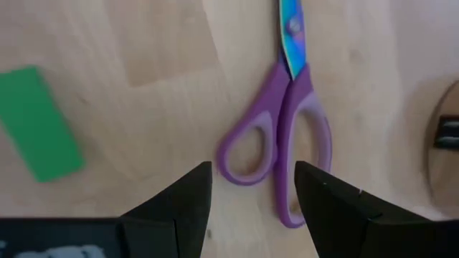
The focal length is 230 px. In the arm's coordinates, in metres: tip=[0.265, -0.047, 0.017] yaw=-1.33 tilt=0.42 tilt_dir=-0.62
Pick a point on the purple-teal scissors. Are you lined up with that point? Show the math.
Purple-teal scissors: at (276, 136)
Where the gripper would land: (232, 157)
Gap right in the image ≈ 0.027 m
Gap up in the image ≈ 0.011 m
Image right, in the arm's axes = (cos(yaw), sin(yaw)) = (cos(-1.33), sin(-1.33)) = (0.238, -0.971)
Image up, in the arm's axes = (-sin(yaw), cos(yaw)) = (0.971, 0.238)
Move = gap right × image right + gap up × image up = 0.027 × (0.238, -0.971) + 0.011 × (0.971, 0.238) = (0.017, -0.024) m
Goal = tip + move = (0.265, -0.047) + (0.017, -0.024) = (0.282, -0.071) m
Length of the move = √(0.017² + (-0.024)²) = 0.029 m
Lined up (within 0.02 m)? 0.029 ≥ 0.02, so no
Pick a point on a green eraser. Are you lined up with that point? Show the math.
Green eraser: at (39, 122)
Where the gripper would land: (232, 157)
Gap right in the image ≈ -0.092 m
Gap up in the image ≈ 0.021 m
Image right, in the arm's axes = (cos(yaw), sin(yaw)) = (cos(-1.33), sin(-1.33)) = (0.238, -0.971)
Image up, in the arm's axes = (-sin(yaw), cos(yaw)) = (0.971, 0.238)
Move = gap right × image right + gap up × image up = -0.092 × (0.238, -0.971) + 0.021 × (0.971, 0.238) = (-0.002, 0.094) m
Goal = tip + move = (0.265, -0.047) + (-0.002, 0.094) = (0.263, 0.047) m
Length of the move = √((-0.002)² + 0.094²) = 0.094 m
Lined up (within 0.02 m)? 0.094 ≥ 0.02, so no
